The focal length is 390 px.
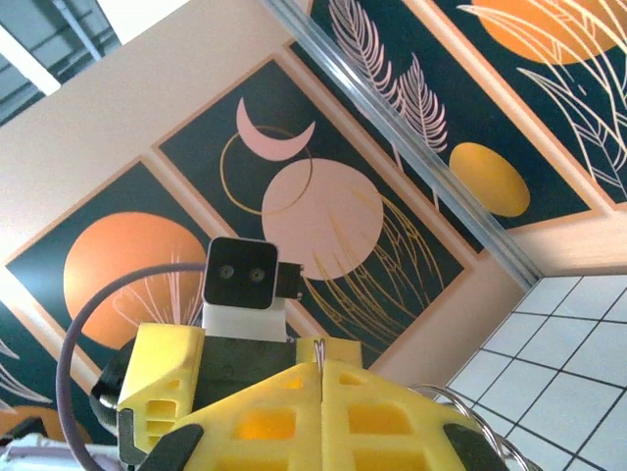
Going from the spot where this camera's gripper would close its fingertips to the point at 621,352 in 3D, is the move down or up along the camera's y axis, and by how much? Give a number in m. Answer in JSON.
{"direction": "down", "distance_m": 0.111}

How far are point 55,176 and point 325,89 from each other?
0.563 meters

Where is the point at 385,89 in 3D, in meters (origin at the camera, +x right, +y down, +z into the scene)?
(0.148, -0.305, 0.788)

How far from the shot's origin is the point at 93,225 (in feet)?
2.390

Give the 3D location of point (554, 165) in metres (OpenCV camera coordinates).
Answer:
(0.374, -0.115, 0.594)

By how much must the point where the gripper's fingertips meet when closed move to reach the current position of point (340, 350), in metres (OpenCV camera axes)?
(0.009, 0.009, 0.059)

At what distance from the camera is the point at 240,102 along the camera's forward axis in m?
0.800

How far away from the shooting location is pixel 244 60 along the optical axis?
81.0 cm

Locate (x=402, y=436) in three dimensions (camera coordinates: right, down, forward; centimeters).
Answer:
(1.4, 3.1, 6.1)

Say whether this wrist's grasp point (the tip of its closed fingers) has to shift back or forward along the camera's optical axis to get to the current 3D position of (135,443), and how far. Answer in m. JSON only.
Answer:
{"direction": "forward", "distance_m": 0.054}

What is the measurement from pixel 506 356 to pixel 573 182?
305mm

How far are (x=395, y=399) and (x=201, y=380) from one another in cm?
15.3

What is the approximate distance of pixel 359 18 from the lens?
27.59 inches

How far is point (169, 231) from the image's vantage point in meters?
0.751

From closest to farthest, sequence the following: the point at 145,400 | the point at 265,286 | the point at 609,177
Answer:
the point at 145,400, the point at 265,286, the point at 609,177

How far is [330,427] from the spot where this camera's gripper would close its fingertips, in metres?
0.031

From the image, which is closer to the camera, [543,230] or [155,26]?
[543,230]

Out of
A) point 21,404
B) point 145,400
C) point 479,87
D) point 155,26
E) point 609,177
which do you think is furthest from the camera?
point 155,26

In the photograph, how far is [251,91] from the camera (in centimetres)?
80.6

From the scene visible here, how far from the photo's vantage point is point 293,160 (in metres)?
0.804

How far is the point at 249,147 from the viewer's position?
0.794 metres

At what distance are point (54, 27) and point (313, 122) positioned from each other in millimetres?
3014

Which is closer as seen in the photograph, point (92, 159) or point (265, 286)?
point (265, 286)

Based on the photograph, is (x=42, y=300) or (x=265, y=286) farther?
(x=42, y=300)

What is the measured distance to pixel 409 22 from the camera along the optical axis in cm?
61.6

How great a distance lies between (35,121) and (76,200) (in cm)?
17.1

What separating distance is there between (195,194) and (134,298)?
229 millimetres
